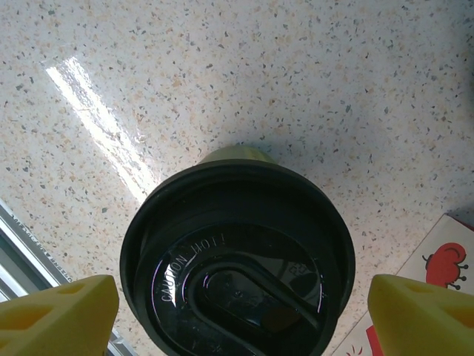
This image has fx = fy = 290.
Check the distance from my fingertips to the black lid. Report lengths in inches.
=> 0.3
